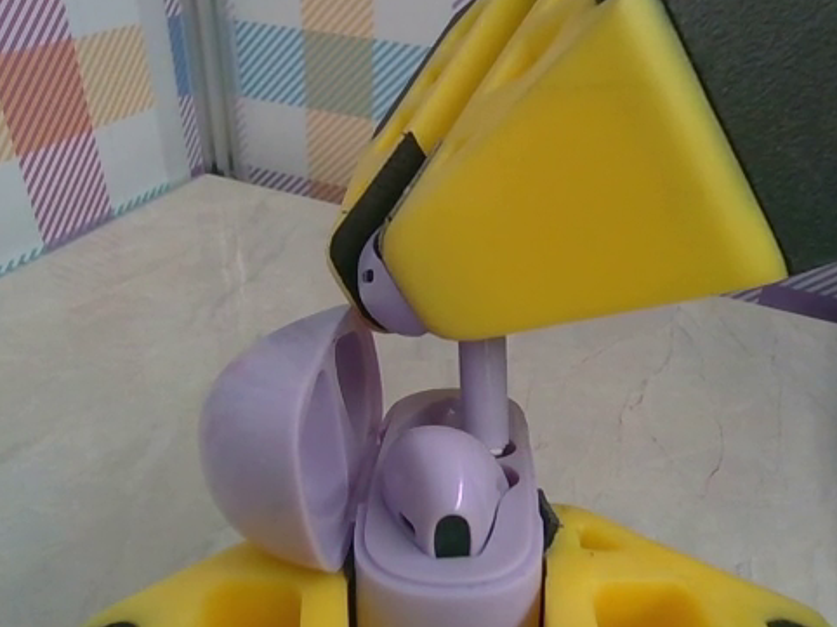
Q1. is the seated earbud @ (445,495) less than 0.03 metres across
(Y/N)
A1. Y

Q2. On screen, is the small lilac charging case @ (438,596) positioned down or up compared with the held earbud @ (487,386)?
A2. down

